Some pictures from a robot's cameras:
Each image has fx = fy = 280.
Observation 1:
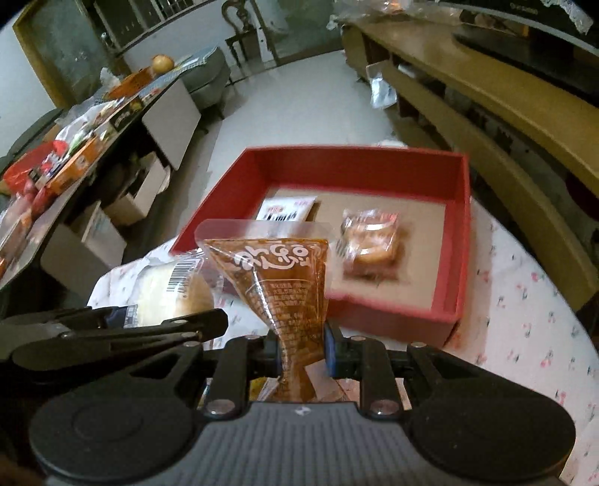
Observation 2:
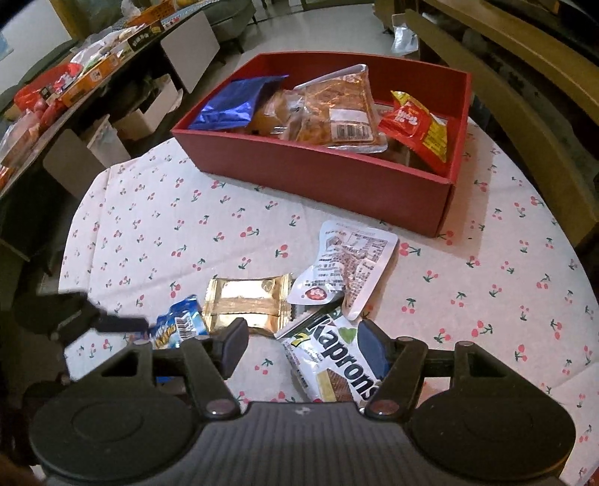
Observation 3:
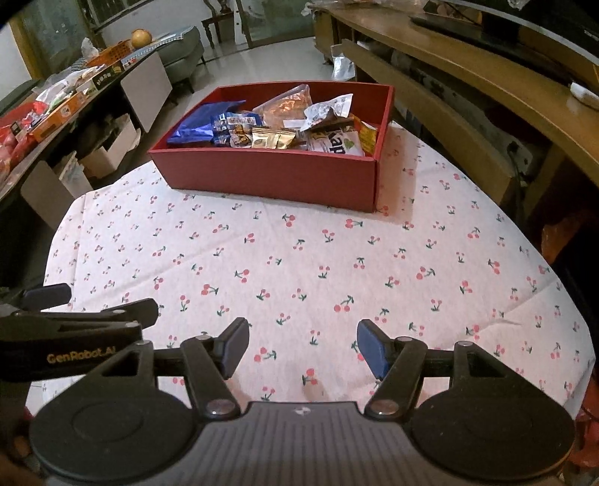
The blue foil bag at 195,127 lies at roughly 30.7 cm from the camera.
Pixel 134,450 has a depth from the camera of 3.6 cm.
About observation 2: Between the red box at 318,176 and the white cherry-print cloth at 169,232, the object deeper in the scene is the white cherry-print cloth.
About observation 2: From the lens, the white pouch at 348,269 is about 19.6 cm away.
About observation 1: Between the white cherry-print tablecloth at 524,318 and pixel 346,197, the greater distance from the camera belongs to pixel 346,197.
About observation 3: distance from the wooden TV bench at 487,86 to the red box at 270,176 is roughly 26.7 cm
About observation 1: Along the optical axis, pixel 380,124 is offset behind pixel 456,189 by 67.5 cm.
